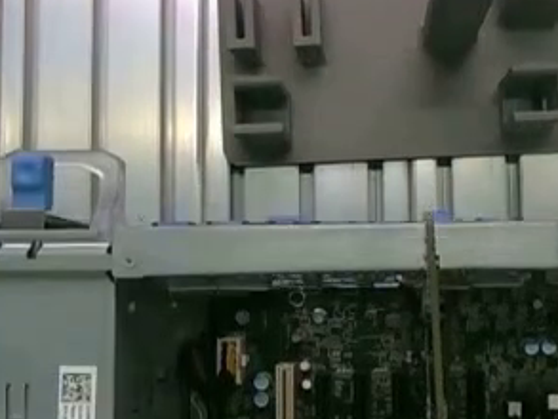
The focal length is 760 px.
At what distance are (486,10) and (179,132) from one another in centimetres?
18.6

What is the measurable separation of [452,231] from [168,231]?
9.8cm

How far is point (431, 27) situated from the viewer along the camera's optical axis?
0.406 m

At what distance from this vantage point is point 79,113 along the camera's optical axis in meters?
0.460

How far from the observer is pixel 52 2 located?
18.50 inches

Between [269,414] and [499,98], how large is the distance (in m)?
0.218

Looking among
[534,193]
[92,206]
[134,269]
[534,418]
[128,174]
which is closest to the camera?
[134,269]

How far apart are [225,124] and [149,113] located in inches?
2.63

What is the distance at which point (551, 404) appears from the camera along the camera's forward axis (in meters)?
0.369

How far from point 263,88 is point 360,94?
0.061m

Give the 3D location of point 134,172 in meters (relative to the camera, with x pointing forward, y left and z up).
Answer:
(0.452, 0.081, 0.021)

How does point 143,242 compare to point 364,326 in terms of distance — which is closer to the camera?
point 143,242

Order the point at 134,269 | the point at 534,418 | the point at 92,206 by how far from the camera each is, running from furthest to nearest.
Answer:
the point at 534,418 > the point at 92,206 > the point at 134,269

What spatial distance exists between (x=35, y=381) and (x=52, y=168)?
0.252ft

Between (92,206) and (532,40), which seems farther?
(532,40)

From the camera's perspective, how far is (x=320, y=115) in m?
0.435

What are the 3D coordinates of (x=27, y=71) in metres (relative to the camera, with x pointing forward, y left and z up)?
(0.467, 0.143, 0.079)

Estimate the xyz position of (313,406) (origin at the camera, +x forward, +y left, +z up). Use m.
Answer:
(0.402, -0.019, -0.106)

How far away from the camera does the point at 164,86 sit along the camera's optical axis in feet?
1.494

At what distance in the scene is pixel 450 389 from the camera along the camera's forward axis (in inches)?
15.51

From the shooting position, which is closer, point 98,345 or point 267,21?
point 98,345

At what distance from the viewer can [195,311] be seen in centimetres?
38.2

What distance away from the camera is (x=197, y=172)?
44.7 centimetres
